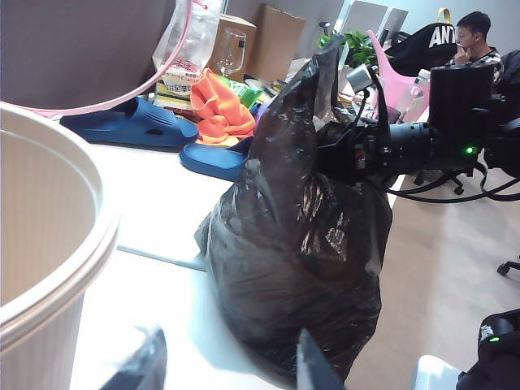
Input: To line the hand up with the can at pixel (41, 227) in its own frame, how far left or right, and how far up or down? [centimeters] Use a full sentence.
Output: The in-plane displacement from the gripper axis to the can at pixel (41, 227) amounts to 18.6 cm to the left and 9.9 cm down.
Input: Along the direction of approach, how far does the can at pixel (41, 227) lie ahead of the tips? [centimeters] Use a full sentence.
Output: To be level with the can at pixel (41, 227), the gripper must still advance 19.9 cm.
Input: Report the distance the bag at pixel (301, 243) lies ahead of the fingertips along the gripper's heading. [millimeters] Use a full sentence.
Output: The along-axis distance from the fingertips to the bag at pixel (301, 243) works out to 231 mm.
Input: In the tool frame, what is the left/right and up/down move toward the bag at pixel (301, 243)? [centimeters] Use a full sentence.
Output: In the gripper's own frame, pointing the fingers straight at the bag at pixel (301, 243) calls for a shift of 4.1 cm to the right and 13.8 cm down.
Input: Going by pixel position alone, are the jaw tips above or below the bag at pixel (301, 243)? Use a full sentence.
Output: In the image, the jaw tips are below the bag at pixel (301, 243).
